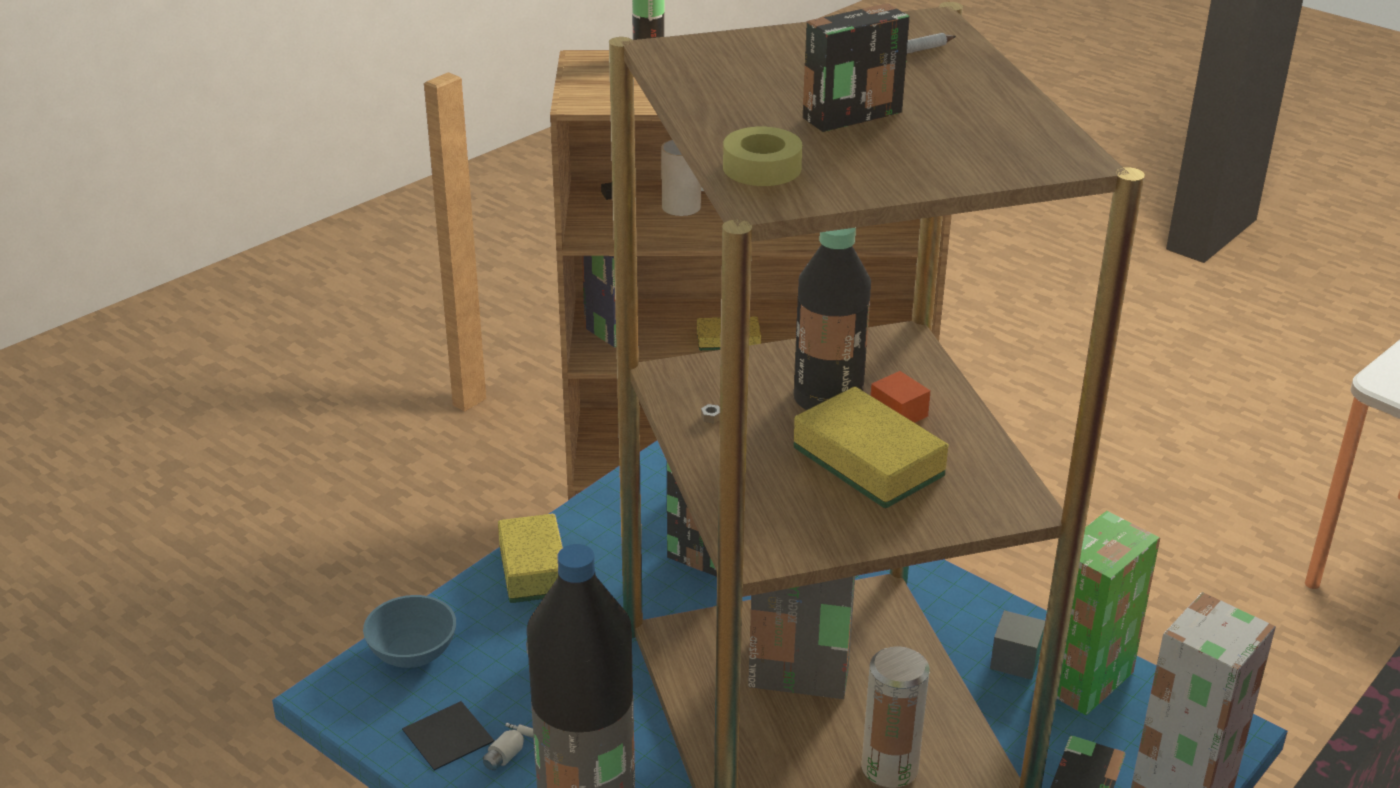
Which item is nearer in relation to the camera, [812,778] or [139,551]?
[812,778]

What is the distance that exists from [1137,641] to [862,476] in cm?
44.7

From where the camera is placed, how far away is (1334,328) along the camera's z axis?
13.343ft

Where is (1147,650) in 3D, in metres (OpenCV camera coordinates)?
(0.814, 0.467, 3.152)

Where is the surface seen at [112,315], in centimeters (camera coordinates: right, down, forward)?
(-138.4, -18.5, 408.2)

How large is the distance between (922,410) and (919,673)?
23.2 centimetres

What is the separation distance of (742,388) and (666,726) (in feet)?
1.830

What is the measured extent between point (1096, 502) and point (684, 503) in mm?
1873

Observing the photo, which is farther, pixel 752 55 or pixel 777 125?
pixel 752 55

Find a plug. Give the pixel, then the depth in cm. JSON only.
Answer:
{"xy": [503, 749], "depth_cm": 162.4}

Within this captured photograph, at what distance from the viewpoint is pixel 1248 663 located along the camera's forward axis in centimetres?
145.1

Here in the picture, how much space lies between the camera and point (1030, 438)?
12.122 feet

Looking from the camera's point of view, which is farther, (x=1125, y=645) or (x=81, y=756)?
(x=81, y=756)

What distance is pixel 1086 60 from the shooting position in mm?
5344

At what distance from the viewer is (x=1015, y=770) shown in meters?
1.617

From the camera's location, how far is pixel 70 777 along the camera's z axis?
9.455ft

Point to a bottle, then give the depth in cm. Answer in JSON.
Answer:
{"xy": [831, 321], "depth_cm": 148.3}

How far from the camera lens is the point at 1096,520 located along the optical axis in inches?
65.59

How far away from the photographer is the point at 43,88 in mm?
3774
